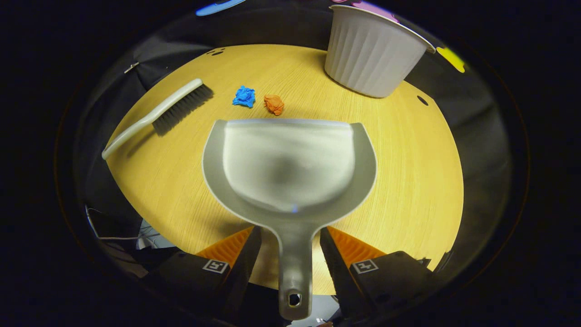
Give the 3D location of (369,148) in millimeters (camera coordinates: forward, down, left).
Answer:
(155, -26, -94)

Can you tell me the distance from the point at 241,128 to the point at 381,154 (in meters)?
0.22

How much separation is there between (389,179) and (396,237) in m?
0.10

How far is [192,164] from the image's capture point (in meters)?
0.17

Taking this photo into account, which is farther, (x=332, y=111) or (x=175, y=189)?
(x=332, y=111)

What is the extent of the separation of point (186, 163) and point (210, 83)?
22.7cm

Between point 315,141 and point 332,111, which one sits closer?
point 315,141

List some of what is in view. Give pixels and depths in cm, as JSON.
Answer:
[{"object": "grey dustpan", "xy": [290, 167], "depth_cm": 17.0}, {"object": "orange scrap", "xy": [274, 103], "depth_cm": 19.5}, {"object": "counter", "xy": [408, 173], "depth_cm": 19.3}, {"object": "blue scrap", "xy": [244, 96], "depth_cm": 19.9}]

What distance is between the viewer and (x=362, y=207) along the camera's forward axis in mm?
167

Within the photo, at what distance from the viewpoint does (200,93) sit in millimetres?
192

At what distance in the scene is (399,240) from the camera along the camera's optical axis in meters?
0.15

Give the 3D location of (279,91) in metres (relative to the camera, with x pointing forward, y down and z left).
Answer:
(0.235, -0.159, 0.021)

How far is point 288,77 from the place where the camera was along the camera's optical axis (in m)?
0.26

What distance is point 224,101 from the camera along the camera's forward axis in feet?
0.72

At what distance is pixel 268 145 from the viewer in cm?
17.4

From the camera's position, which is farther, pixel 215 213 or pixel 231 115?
pixel 231 115

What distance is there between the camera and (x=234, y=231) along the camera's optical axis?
0.15 m

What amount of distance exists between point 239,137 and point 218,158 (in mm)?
41
